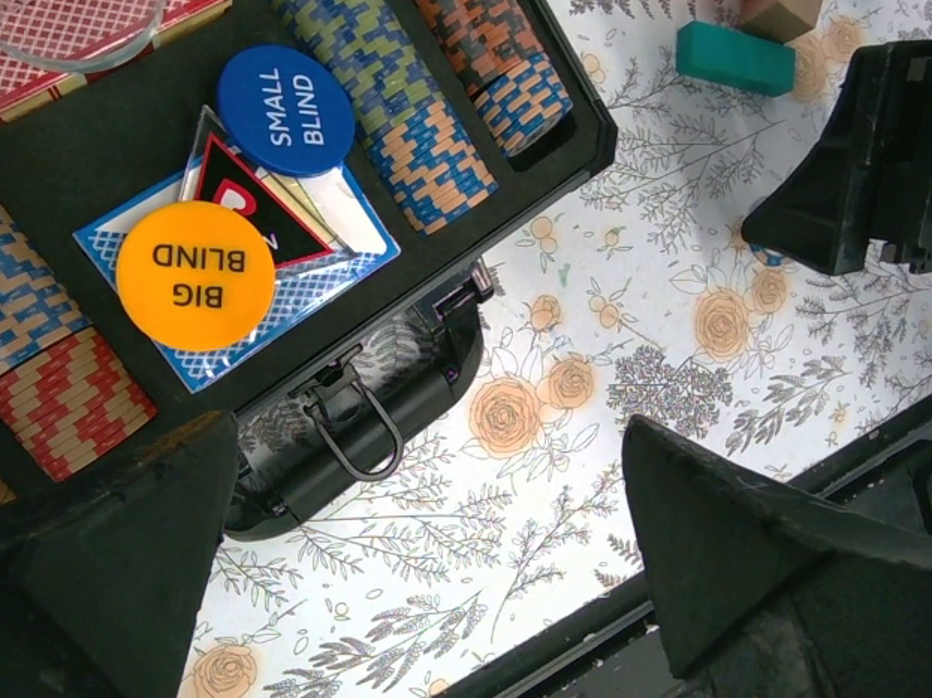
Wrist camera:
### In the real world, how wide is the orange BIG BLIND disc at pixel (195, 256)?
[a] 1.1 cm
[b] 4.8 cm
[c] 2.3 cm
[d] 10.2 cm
b

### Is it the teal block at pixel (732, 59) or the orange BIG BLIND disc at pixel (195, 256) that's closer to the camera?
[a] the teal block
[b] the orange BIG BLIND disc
b

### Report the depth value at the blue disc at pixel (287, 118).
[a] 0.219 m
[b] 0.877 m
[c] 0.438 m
a

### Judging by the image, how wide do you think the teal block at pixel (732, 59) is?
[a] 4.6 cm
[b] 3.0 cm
b

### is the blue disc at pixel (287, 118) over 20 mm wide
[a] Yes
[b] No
a

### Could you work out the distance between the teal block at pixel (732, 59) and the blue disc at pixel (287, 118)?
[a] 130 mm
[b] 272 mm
b

